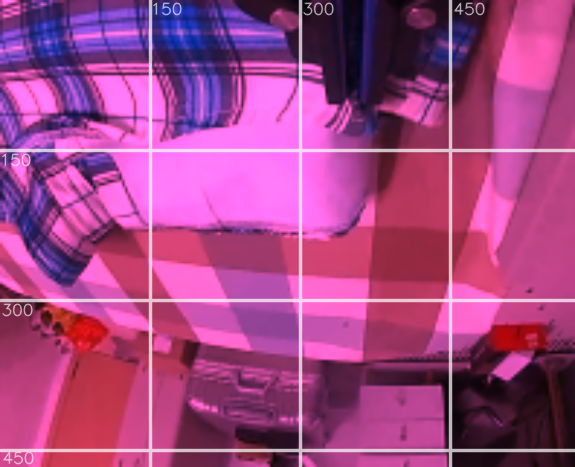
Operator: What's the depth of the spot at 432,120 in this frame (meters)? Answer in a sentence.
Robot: It's roughly 0.136m from the lens.
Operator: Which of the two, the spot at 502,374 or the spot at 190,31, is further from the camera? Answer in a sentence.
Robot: I'd go with the spot at 502,374.
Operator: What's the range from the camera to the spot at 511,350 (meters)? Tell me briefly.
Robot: Approximately 1.069m.
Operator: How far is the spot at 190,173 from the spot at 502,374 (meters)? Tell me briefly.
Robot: Around 1.405m.
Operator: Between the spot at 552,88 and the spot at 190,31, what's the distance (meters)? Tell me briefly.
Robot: 0.146m
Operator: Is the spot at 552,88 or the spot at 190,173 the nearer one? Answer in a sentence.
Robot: The spot at 552,88 sits closer.
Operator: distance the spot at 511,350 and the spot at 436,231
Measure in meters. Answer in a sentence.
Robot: The distance is about 1.113m.
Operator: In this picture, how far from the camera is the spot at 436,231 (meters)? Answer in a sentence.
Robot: It's roughly 0.232m from the lens.
